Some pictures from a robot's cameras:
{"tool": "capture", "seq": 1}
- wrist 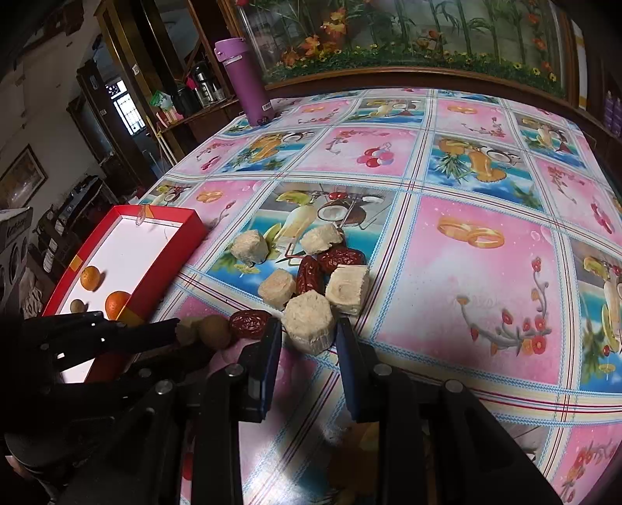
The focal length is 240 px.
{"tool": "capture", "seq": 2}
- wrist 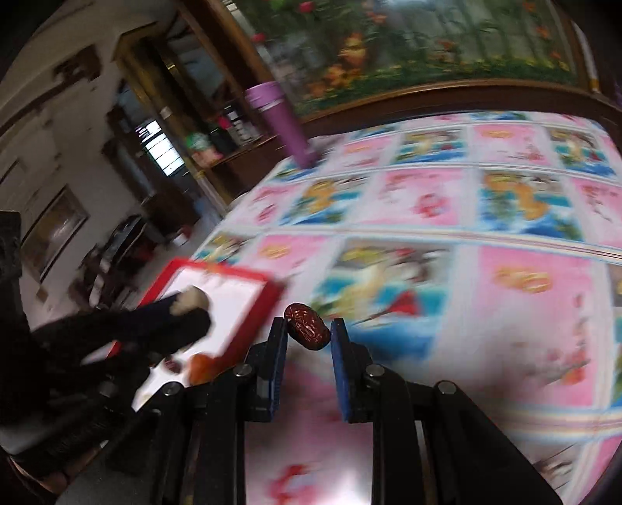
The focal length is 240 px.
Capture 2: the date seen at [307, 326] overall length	2.9 cm
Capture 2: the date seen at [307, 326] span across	1.8 cm
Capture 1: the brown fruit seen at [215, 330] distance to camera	13.0 cm
